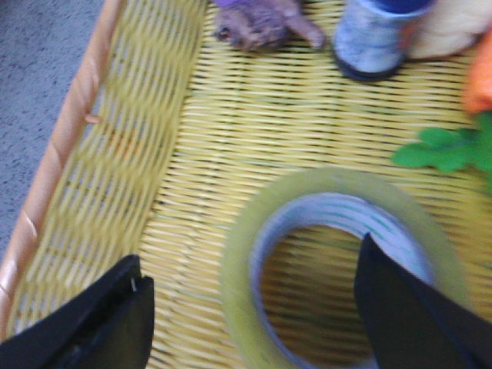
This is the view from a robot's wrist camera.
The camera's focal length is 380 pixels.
Question: Which side of the carrot near column 477, row 95 are the gripper jaws on in the image, right or left?
[A] right
[B] left
Answer: B

Question: What horizontal direction, left or right, takes the tape near column 352, row 201 to the carrot near column 477, row 95 in this picture?
[A] left
[B] right
Answer: B

Question: Moving the carrot near column 477, row 95 toward the yellow basket near column 178, row 123: is that a move to the left or to the right in this view?
[A] right
[B] left
Answer: B

Question: Suppose the gripper extends 10 inches forward. Do the fingertips end up beyond the point level with the carrot near column 477, row 95?
[A] Yes
[B] No
Answer: A

Question: Where is the carrot near column 477, row 95 vertically in the frame compared to the tape near column 352, row 201, up or down?
[A] down
[B] up
Answer: B

Question: If the yellow basket near column 178, row 123 is your reference, is the tape near column 352, row 201 up or down in this image?
[A] down
[B] up
Answer: A

